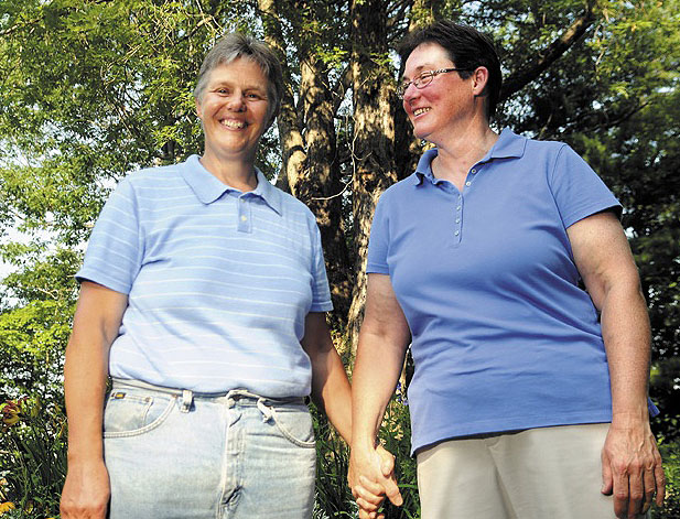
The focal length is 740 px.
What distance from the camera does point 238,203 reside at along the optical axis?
218cm

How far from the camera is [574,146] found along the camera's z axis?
1200 centimetres

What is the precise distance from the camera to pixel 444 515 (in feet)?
6.72

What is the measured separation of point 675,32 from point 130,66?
7.93 m

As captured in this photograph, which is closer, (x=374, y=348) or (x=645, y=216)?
(x=374, y=348)

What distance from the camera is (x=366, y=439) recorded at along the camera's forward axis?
2279 mm

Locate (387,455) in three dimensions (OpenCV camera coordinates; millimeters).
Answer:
(145, 599, 2256)

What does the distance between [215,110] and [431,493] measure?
1286 mm

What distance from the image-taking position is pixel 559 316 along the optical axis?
2008 mm

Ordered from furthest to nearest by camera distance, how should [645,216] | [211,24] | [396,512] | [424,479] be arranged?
[645,216], [211,24], [396,512], [424,479]

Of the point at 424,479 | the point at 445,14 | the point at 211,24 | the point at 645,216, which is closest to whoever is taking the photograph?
the point at 424,479

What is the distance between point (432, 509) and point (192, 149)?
9.99 m

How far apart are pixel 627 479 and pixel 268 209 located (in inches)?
48.6

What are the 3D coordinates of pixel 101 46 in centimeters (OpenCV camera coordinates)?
(-276, -247, 856)

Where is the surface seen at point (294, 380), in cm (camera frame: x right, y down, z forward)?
(-12, 33, 202)

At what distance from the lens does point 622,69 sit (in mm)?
11516

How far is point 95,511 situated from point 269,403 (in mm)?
502

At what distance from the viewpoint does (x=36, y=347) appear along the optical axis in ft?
50.9

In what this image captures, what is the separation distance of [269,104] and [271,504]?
119 centimetres

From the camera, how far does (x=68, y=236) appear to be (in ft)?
55.5

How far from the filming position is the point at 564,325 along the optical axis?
199 cm

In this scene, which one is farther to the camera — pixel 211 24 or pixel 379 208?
pixel 211 24

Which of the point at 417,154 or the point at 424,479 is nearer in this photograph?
the point at 424,479
